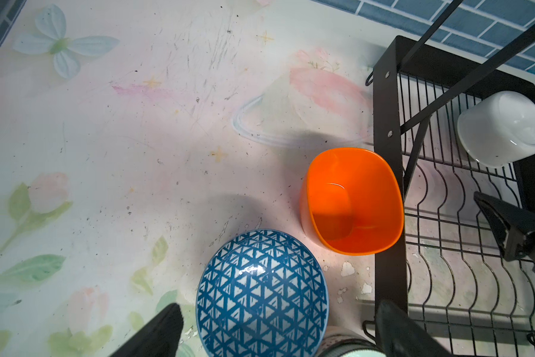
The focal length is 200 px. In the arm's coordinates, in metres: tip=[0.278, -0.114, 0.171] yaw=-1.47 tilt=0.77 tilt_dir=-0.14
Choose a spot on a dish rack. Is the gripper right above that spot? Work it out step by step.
Dish rack: pixel (390, 134)
Spot straight below the gripper: (251, 274)
Gap right in the image ≈ 0.178 m
Gap up in the image ≈ 0.165 m
Image right, in the arm's axes = (cos(yaw), sin(yaw)) = (cos(-1.47), sin(-1.47)) = (0.101, -0.995)
Image up, in the arm's axes = (-sin(yaw), cos(yaw)) = (0.995, 0.101)
Move = gap right × image right + gap up × image up = 0.178 × (0.101, -0.995) + 0.165 × (0.995, 0.101) = (0.182, -0.160) m
New position = tip + move = (0.278, -0.114) + (0.182, -0.160) = (0.460, -0.274) m
Distance to move = √(0.182² + (-0.160)²) = 0.242 m
Lined up (within 0.02 m)? 0.242 ≥ 0.02, so no
